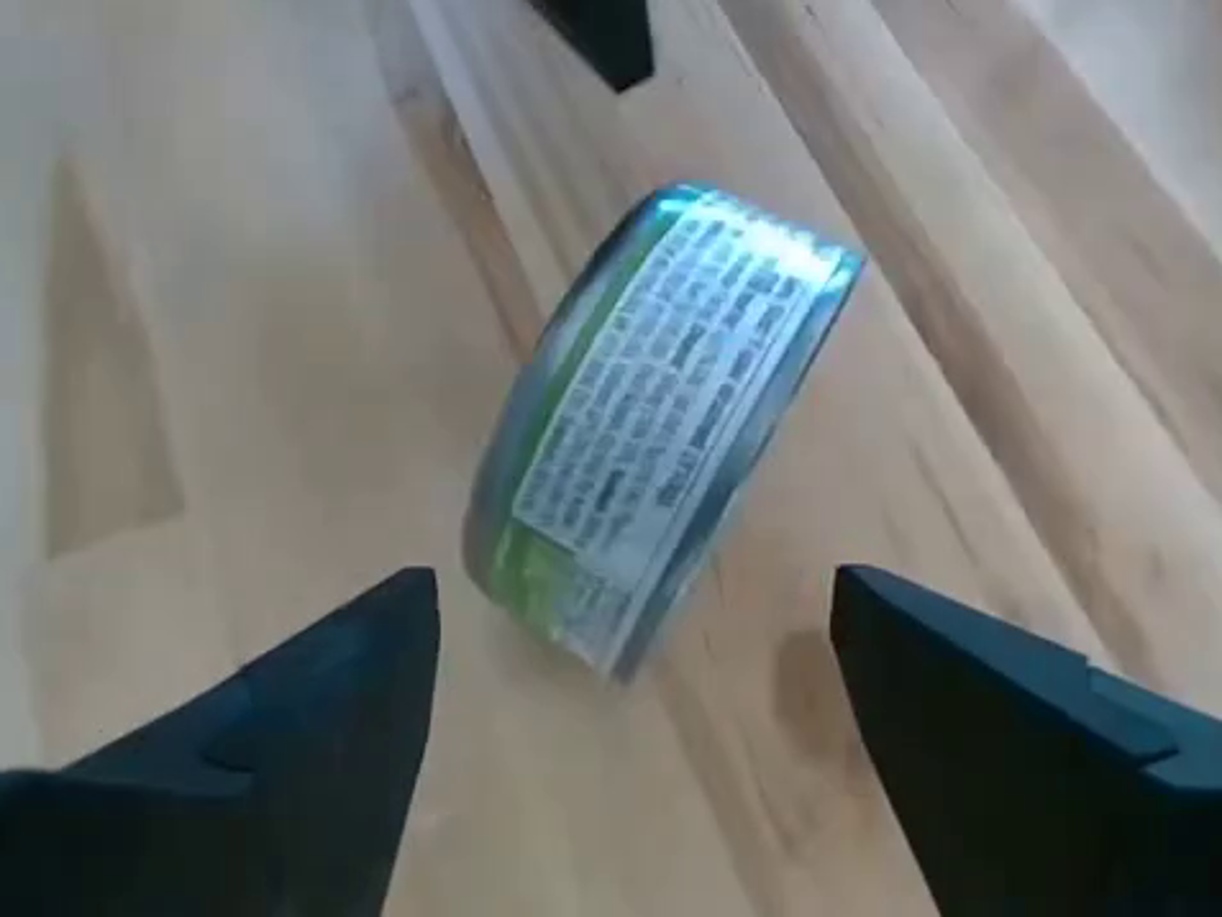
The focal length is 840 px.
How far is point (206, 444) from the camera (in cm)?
19.6
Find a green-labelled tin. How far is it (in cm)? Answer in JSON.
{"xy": [687, 329], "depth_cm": 11.8}
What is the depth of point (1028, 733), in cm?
6.9
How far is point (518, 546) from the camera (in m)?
0.13
